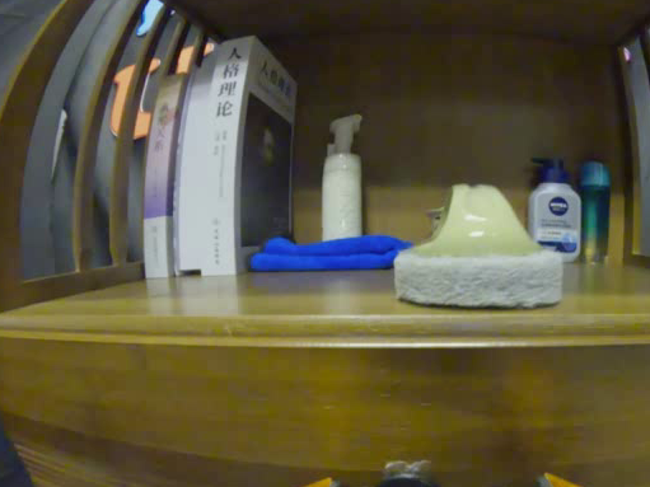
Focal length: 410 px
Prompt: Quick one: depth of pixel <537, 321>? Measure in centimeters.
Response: The depth is 12.3 cm.

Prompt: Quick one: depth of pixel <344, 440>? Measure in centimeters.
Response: The depth is 13.2 cm.

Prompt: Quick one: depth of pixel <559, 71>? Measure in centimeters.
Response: The depth is 43.5 cm.

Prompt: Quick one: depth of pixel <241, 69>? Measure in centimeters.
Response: The depth is 35.8 cm.

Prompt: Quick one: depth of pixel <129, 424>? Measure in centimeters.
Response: The depth is 15.7 cm.

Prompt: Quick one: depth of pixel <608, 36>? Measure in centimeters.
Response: The depth is 38.3 cm.

